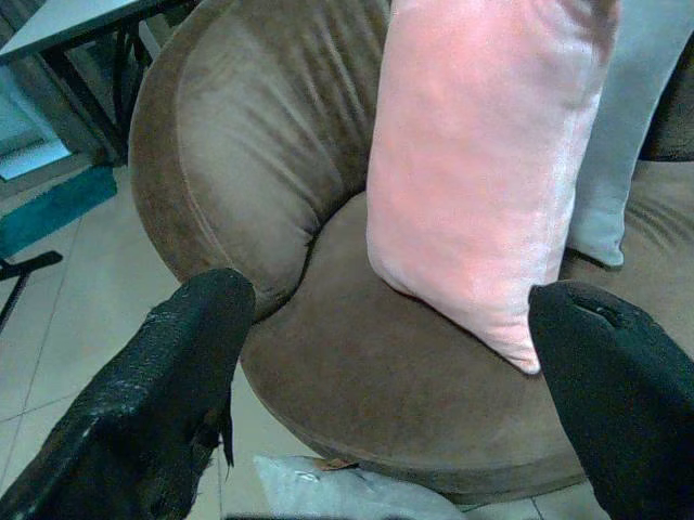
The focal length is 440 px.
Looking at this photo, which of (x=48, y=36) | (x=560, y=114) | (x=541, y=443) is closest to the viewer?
(x=560, y=114)

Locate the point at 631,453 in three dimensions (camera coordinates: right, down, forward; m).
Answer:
(0.043, 0.030, 0.069)

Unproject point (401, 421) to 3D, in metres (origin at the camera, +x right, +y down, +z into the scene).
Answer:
(0.053, 0.184, 0.503)

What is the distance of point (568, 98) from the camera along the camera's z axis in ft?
1.15

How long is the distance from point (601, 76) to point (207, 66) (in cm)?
47.8

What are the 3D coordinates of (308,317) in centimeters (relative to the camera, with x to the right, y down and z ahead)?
(-6.4, 8.1, 62.0)

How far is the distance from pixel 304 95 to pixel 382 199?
25.7cm

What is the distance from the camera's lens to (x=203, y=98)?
57.9 centimetres

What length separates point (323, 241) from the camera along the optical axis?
28.58 inches

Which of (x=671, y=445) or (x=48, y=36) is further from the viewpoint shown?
(x=48, y=36)

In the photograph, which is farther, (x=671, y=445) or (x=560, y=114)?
(x=560, y=114)

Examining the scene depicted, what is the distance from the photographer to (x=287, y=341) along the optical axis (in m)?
0.61

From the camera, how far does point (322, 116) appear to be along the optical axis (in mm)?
685

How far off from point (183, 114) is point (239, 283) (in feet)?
1.75

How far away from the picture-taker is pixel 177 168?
1.761 ft

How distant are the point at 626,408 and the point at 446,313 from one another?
44.3cm

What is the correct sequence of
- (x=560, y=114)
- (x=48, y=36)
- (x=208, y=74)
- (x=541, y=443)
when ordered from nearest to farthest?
(x=560, y=114), (x=541, y=443), (x=208, y=74), (x=48, y=36)

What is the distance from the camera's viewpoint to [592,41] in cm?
32.6

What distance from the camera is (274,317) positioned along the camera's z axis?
648 mm

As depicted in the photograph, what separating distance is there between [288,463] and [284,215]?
334mm

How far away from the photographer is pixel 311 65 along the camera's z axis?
2.162 feet

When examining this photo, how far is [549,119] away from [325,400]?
0.39m

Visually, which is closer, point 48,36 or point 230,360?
point 230,360
